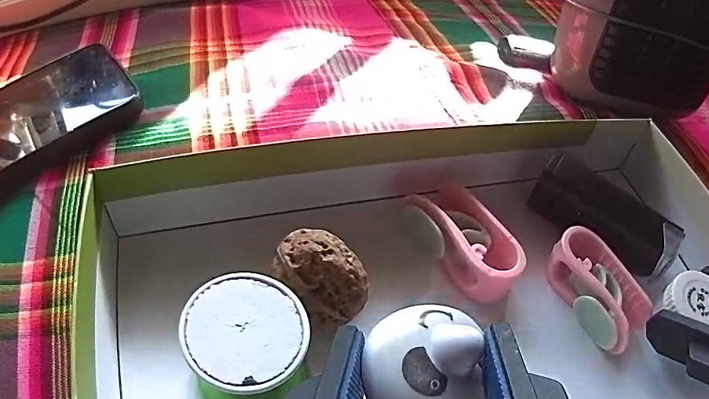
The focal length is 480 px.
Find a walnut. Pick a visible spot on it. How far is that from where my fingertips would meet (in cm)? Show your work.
Where the fingertips would meet: pixel (420, 342), depth ~ 13.1 cm
Walnut: pixel (320, 276), depth ~ 13.6 cm
Forward = object depth - fingertip depth = 13.6 - 13.1 = 0.5 cm
Right of the fingertips ~ -2.9 cm
Down from the fingertips ~ -1.8 cm
Total distance = sqrt(forward**2 + right**2 + down**2) = sqrt(0.5**2 + (-2.9)**2 + (-1.8)**2) = 3.4 cm
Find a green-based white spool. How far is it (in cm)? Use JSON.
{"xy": [246, 346], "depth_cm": 11.0}
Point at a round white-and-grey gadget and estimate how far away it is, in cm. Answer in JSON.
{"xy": [426, 389], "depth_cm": 11.0}
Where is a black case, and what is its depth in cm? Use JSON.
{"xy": [611, 225], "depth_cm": 18.1}
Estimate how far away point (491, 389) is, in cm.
10.3
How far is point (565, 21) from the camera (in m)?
0.251
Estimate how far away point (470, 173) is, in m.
0.198
